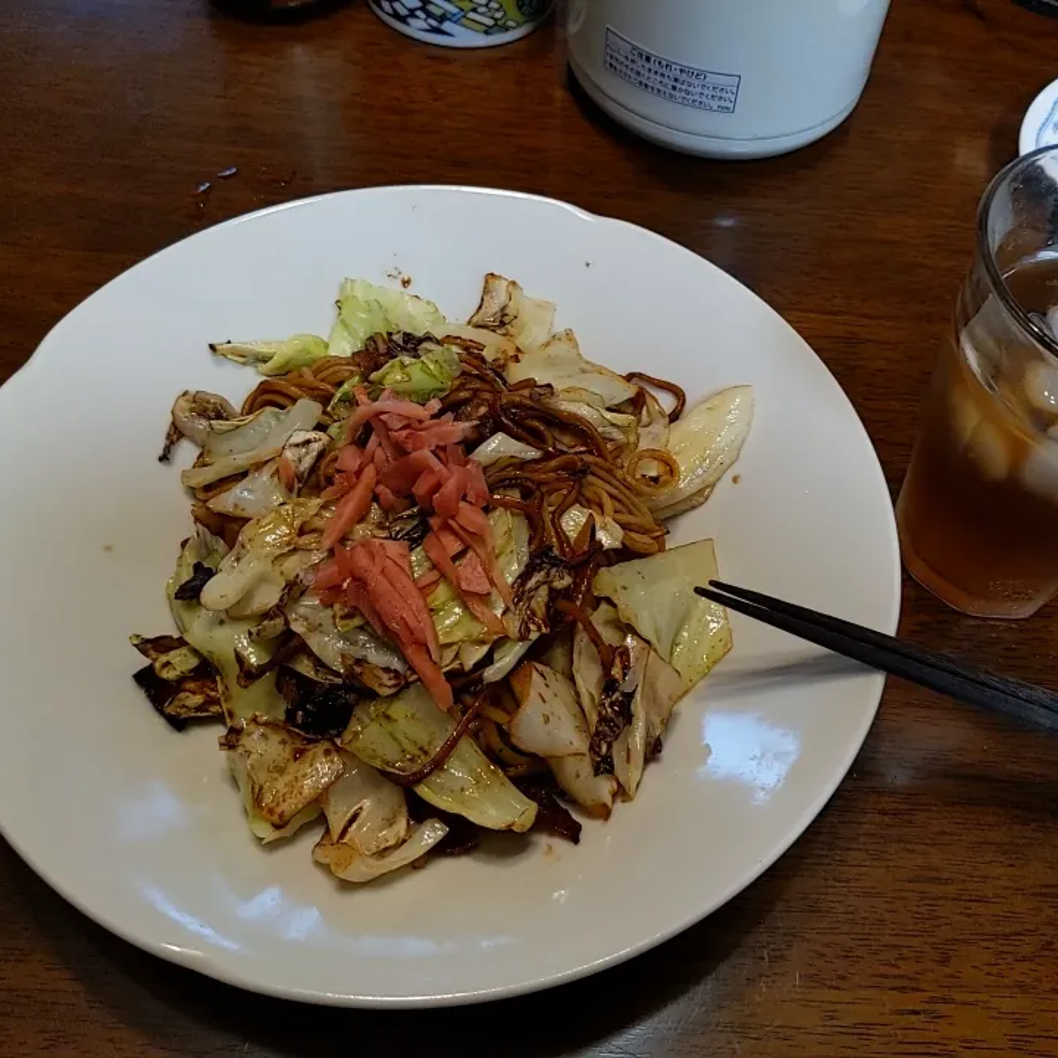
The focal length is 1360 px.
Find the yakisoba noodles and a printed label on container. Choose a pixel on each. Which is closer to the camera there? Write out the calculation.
Yakisoba noodles: pixel (441, 575), depth ~ 33.8 cm
Printed label on container: pixel (670, 77), depth ~ 47.1 cm
Depths: 33.8 < 47.1
Answer: yakisoba noodles
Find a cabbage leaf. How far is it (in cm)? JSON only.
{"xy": [456, 776], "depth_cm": 32.8}
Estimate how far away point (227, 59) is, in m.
0.528
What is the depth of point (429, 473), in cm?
34.5
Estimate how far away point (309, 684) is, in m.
0.340
